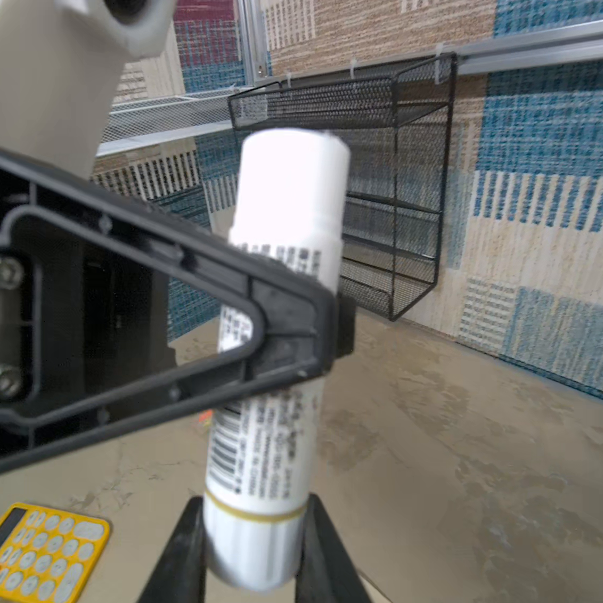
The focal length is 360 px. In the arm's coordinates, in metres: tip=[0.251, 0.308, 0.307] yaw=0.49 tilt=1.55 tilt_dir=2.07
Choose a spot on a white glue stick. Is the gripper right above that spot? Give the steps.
White glue stick: at (286, 221)
Where the gripper would land: (248, 520)
Gap right in the image ≈ 0.016 m
Gap up in the image ≈ 0.012 m
Image right, in the arm's axes = (cos(yaw), sin(yaw)) = (cos(0.49), sin(0.49)) = (0.882, 0.471)
Image up, in the arm's axes = (-sin(yaw), cos(yaw)) = (-0.471, 0.882)
Move = gap right × image right + gap up × image up = 0.016 × (0.882, 0.471) + 0.012 × (-0.471, 0.882) = (0.008, 0.018) m
New position = tip + move = (0.251, 0.308) + (0.008, 0.018) = (0.259, 0.326) m
Length of the move = √(0.008² + 0.018²) = 0.01970 m
Lined up (within 0.02 m)? 0.01970 < 0.02, so yes
